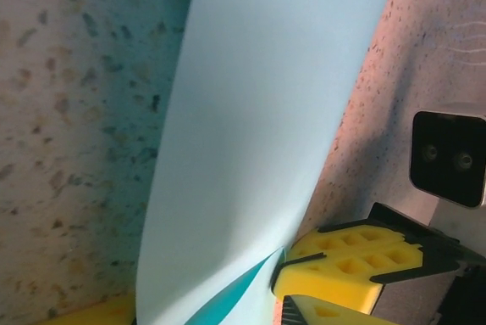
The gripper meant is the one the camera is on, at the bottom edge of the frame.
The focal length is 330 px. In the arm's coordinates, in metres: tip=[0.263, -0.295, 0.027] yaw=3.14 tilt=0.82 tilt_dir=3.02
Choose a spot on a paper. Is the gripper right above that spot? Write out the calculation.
Paper: pixel (273, 54)
Spot straight below the gripper: (193, 287)
Gap right in the picture ~ 0.033 m
Gap up in the picture ~ 0.062 m
Picture right, in the arm's axes = (cos(yaw), sin(yaw)) = (cos(3.14), sin(3.14)) = (-1.000, 0.002)
Picture up, in the arm's axes = (-sin(yaw), cos(yaw)) = (-0.002, -1.000)
Move = gap right * picture right + gap up * picture up = 0.033 * (-1.000, 0.002) + 0.062 * (-0.002, -1.000) = (-0.033, -0.062) m
New position = tip + move = (0.263, -0.295) + (-0.033, -0.062) = (0.230, -0.357) m
Distance to move = sqrt((-0.033)**2 + (-0.062)**2) = 0.070 m
Lined up (within 0.02 m)? 0.070 >= 0.02, so no
